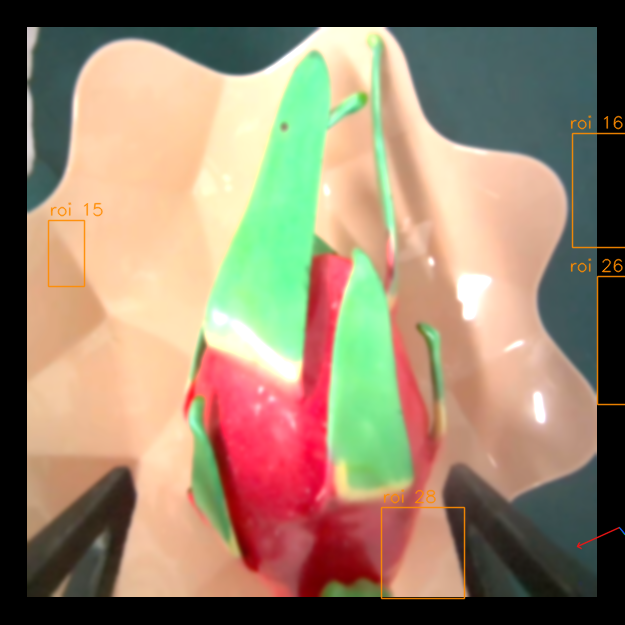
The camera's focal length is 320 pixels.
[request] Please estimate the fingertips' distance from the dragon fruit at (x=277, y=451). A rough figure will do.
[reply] 2 centimetres
